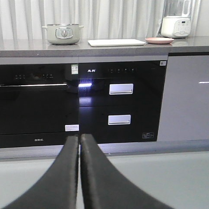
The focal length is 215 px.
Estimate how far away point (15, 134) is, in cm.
153.6
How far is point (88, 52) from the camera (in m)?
1.353
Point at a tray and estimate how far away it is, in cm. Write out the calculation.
Location: (116, 42)
Endpoints: (89, 43), (144, 42)
Size in pixels = sqrt((144 - 89)^2 + (43 - 42)^2) = 55 px
Real size: about 38.5 cm
Depth = focal length * real size / size in pixels = 215 * 38.5 / 55 = 150.5 cm
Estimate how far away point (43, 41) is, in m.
1.743
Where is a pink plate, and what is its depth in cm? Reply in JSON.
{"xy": [160, 40], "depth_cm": 147.5}
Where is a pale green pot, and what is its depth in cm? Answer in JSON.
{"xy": [63, 34], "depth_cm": 146.4}
